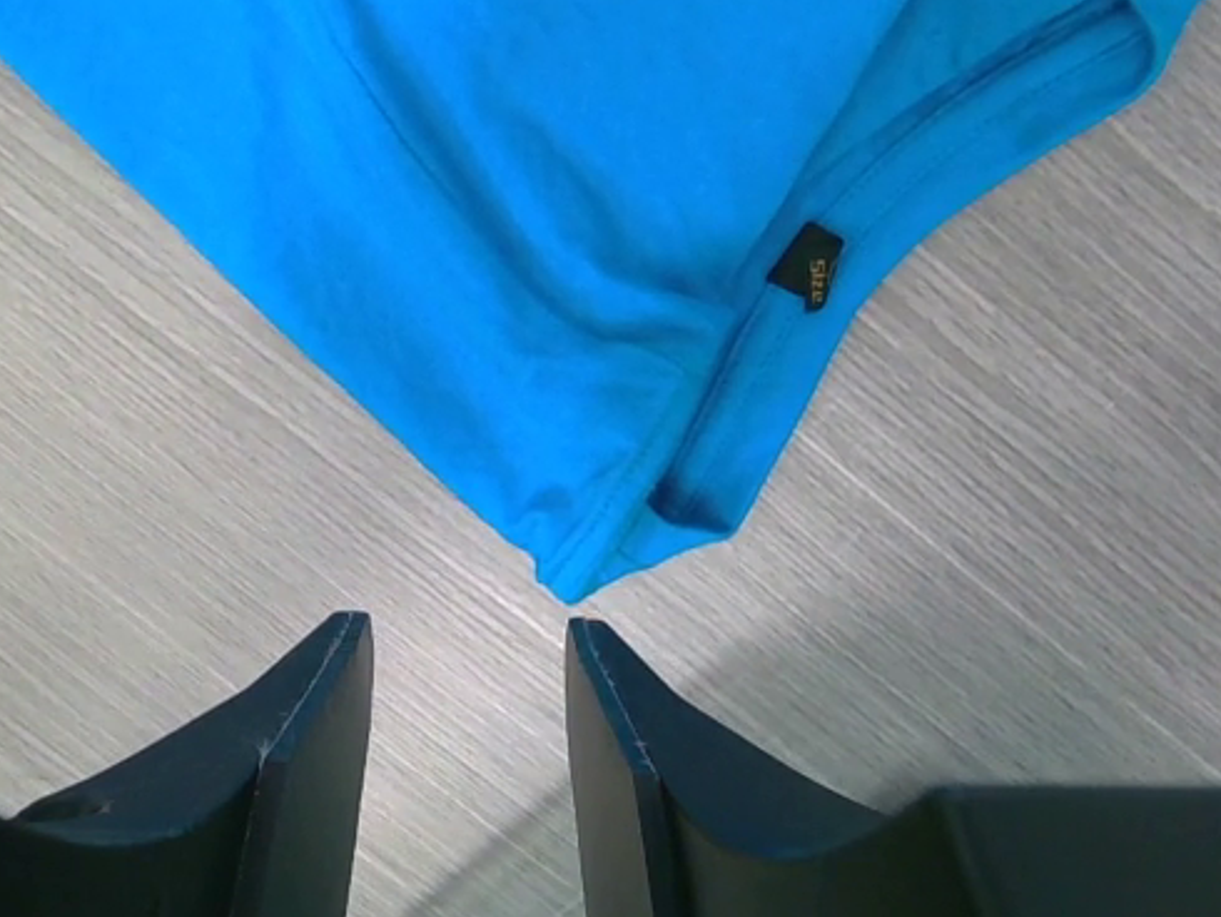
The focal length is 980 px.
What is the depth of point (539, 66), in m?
0.23
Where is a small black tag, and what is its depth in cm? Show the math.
Pixel: (808, 267)
Edges: (794, 292), (832, 236)
Size in pixels = sqrt((832 - 794)^2 + (292 - 236)^2) = 68 px
Real size ≈ 1.5 cm
Depth = focal length * real size / size in pixels = 980 * 1.5 / 68 = 21.6 cm
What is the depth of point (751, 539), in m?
0.27
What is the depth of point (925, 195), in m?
0.23
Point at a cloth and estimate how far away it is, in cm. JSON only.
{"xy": [514, 168], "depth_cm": 24.1}
